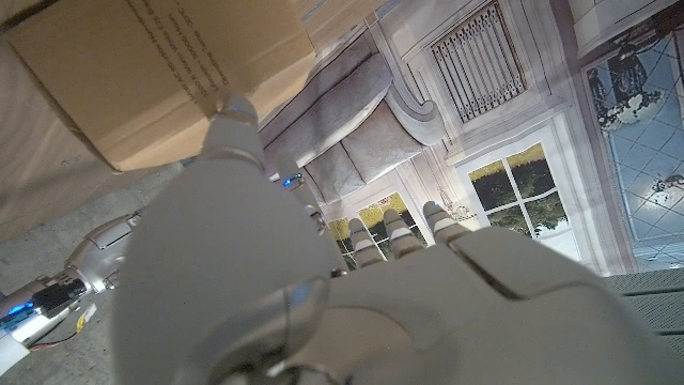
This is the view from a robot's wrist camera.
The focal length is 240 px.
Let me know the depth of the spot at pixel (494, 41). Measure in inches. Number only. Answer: 20.3
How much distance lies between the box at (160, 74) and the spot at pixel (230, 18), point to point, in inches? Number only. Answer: 2.1
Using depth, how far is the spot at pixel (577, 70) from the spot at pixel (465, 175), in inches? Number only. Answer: 11.4
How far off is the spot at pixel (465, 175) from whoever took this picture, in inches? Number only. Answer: 25.6
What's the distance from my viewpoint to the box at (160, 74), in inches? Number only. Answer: 5.9
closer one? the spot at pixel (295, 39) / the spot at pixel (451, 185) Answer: spot at pixel (295, 39)
